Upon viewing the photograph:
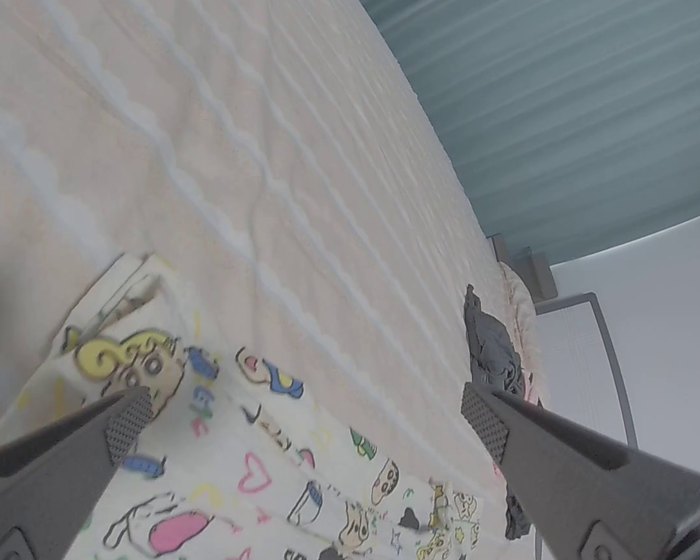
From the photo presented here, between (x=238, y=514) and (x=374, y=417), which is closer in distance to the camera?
(x=238, y=514)

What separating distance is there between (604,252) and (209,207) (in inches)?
93.46

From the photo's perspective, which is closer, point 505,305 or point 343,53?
point 343,53

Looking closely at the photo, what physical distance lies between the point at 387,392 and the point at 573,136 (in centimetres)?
165.0

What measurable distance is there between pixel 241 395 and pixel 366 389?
0.166m

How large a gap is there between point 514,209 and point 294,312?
1.842 meters

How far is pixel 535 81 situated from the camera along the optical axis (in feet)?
4.006

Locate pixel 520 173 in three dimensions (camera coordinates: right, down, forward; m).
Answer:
(0.890, -0.517, 1.586)

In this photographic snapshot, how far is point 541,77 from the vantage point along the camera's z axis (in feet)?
3.932

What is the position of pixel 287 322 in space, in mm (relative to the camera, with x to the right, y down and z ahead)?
(-46, 32, 244)

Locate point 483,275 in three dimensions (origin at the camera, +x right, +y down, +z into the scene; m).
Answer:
(0.453, -0.008, 1.115)

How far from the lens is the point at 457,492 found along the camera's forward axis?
45.3 centimetres

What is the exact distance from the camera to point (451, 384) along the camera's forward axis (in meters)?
0.546

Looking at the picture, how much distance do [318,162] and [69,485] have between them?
342 millimetres

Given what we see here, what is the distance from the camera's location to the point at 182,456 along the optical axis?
0.133 m

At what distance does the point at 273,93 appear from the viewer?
303mm

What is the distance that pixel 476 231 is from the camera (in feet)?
4.179

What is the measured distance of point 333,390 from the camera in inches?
10.80

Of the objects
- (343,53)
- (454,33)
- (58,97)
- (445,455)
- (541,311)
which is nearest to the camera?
(58,97)

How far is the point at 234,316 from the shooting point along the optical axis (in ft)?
0.665

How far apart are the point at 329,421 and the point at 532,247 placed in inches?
81.84

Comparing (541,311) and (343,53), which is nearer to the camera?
(343,53)

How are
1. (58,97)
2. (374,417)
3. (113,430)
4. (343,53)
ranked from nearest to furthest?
(113,430), (58,97), (374,417), (343,53)
